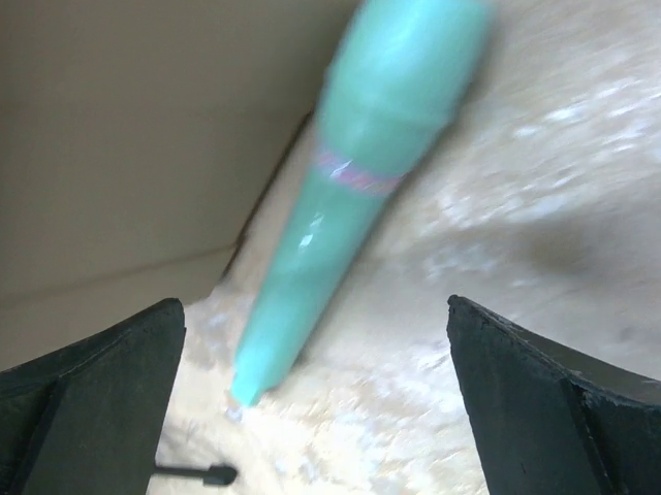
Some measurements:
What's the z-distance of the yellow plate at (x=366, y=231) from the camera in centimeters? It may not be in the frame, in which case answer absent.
absent
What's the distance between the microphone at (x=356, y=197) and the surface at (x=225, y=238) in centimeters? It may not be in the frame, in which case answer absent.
9.5
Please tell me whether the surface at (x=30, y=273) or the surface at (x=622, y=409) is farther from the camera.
surface at (x=30, y=273)
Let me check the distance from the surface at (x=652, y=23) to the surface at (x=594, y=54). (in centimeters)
1.5
